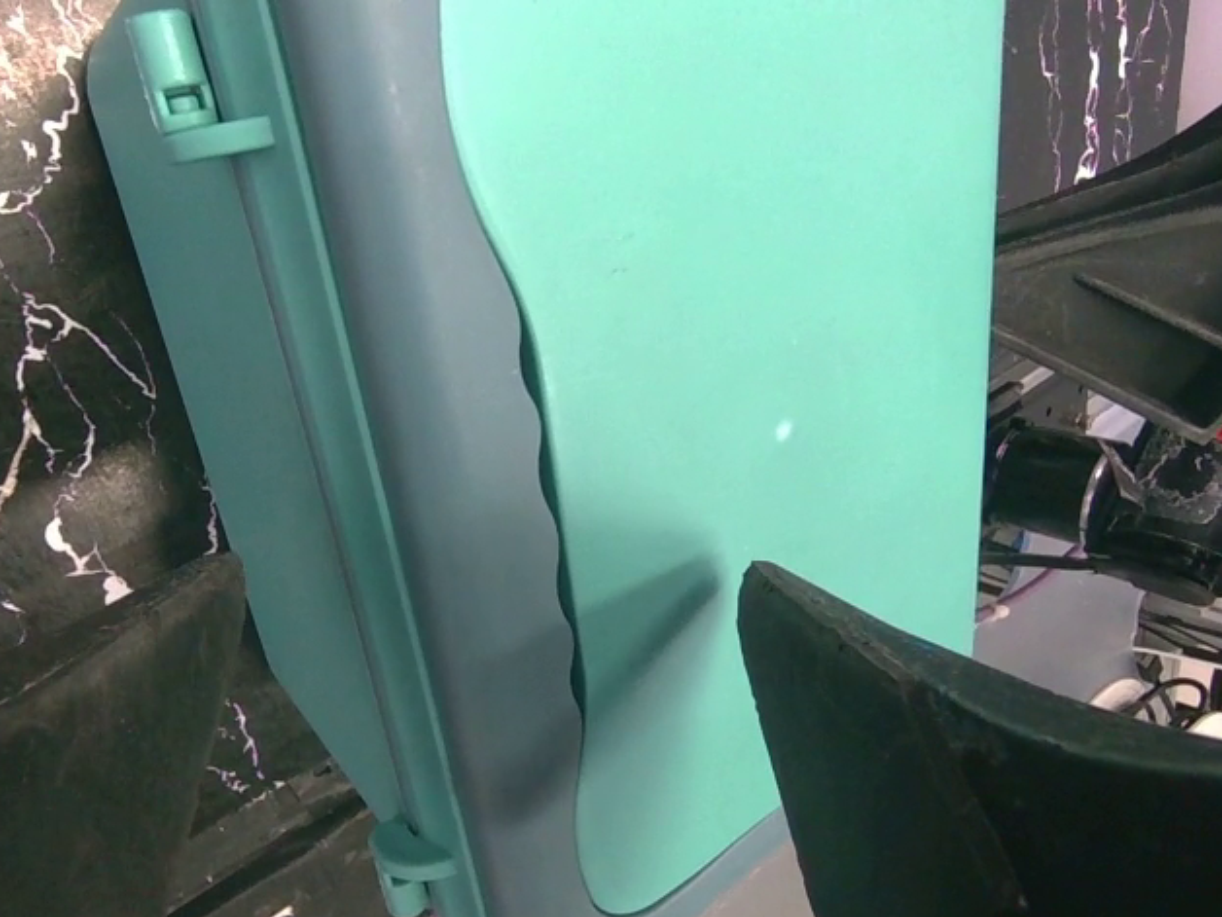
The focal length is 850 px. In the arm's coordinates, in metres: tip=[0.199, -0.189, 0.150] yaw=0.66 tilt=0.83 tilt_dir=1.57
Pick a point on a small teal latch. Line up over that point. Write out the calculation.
Small teal latch: at (203, 137)
Where the gripper would land: (487, 575)
Error right in the picture ≈ -0.044 m
Error up in the picture ≈ 0.070 m
Picture right, in the arm's axes = (cos(yaw), sin(yaw)) = (cos(0.66), sin(0.66)) = (0.790, 0.613)
Picture up, in the arm's axes = (-sin(yaw), cos(yaw)) = (-0.613, 0.790)
Move = error right * picture right + error up * picture up = -0.044 * (0.790, 0.613) + 0.070 * (-0.613, 0.790) = (-0.078, 0.028) m
New position = tip + move = (0.199, -0.189) + (-0.078, 0.028) = (0.121, -0.161) m
Distance to move = sqrt((-0.078)^2 + 0.028^2) = 0.083 m
Lined up already (within 0.02 m)? 0.083 >= 0.02, so no
